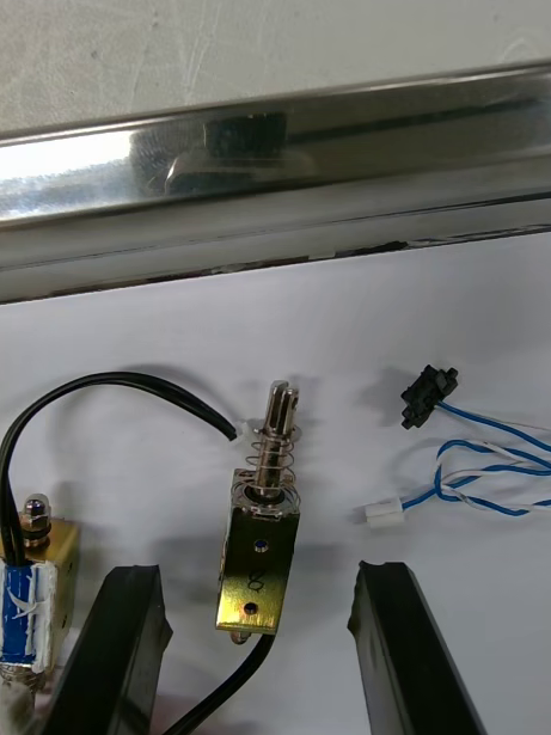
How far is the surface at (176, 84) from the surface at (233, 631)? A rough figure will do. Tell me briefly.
109 mm

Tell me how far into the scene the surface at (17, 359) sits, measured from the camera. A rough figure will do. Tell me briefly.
It's about 94 mm away.

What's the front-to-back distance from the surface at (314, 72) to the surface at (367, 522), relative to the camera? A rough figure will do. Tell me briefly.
Something like 25 mm.

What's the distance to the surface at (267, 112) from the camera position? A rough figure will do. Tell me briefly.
It's roughly 59 mm from the lens.

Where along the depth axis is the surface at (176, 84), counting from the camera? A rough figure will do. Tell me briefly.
It's 84 mm away.

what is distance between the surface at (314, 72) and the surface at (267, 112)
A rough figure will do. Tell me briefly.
Around 35 mm, point to point.

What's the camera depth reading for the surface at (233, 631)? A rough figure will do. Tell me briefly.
Somewhere near 99 mm.

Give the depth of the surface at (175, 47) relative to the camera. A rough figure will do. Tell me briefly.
About 82 mm from the camera.

